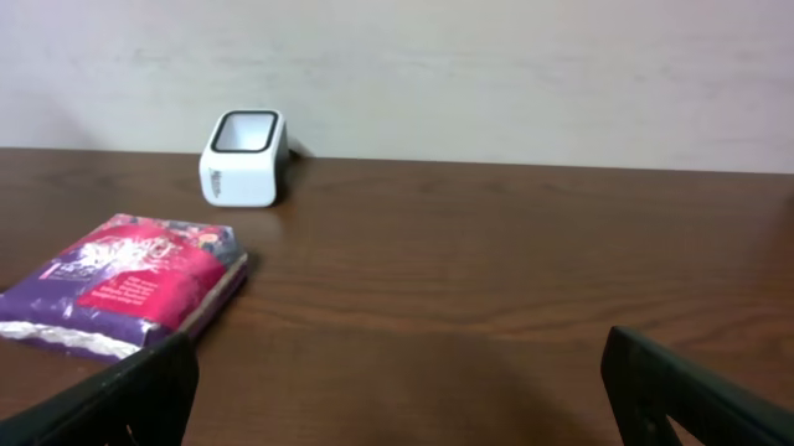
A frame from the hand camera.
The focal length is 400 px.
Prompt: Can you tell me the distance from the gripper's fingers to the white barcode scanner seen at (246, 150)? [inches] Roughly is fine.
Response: 17 in

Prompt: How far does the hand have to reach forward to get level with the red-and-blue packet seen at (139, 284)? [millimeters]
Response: 159 mm

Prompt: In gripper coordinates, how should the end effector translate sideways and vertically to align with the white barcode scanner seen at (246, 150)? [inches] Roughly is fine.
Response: left 7 in, then down 2 in

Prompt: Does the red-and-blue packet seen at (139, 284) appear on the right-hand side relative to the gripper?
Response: no

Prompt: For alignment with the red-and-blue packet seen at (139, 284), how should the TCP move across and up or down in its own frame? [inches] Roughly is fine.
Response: left 7 in, then down 3 in

